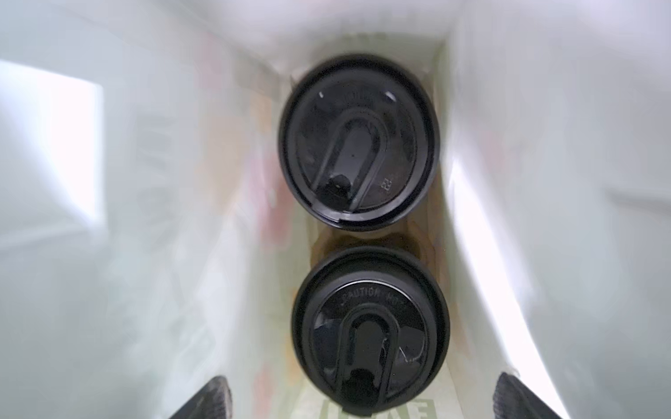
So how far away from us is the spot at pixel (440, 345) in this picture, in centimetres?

15.3

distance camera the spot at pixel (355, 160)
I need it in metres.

0.153

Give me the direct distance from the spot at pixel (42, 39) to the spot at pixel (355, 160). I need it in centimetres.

11.0

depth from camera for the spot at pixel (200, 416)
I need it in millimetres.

80

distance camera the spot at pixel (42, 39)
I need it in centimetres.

7.5

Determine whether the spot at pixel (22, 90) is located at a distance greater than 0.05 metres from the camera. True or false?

true

